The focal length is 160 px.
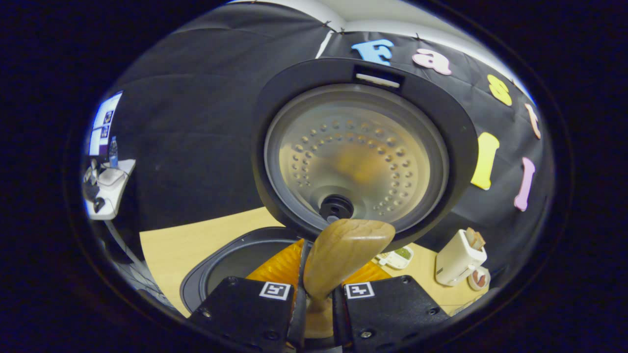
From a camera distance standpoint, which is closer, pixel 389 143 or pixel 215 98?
pixel 389 143

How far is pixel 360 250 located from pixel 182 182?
85.9 cm

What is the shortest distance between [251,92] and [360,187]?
87.0 centimetres

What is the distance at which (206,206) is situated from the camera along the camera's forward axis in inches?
27.40

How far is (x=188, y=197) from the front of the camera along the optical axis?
615 millimetres

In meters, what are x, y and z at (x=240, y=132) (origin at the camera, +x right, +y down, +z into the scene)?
(-0.397, -0.280, 0.721)

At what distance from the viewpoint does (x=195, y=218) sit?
0.66 metres

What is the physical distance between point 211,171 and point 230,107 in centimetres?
38.2

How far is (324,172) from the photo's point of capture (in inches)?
4.19

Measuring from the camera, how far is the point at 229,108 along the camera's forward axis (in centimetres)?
63.9

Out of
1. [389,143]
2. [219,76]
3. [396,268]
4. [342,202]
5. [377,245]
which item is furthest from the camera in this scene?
[219,76]

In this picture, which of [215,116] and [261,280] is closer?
[261,280]

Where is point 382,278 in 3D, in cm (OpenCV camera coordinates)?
(4.2, 7.1, 7.5)

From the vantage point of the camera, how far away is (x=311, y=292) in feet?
0.23

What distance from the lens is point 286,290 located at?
0.06 metres

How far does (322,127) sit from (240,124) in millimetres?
789

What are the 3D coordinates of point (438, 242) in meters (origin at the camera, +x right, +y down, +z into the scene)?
(0.577, 0.338, 0.529)

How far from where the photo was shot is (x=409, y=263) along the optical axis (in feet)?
1.26

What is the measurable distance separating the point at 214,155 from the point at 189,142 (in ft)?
0.53

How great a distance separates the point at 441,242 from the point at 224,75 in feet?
4.70

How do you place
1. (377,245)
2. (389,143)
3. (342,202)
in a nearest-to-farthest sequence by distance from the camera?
(377,245) → (389,143) → (342,202)

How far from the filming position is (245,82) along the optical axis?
0.63 meters
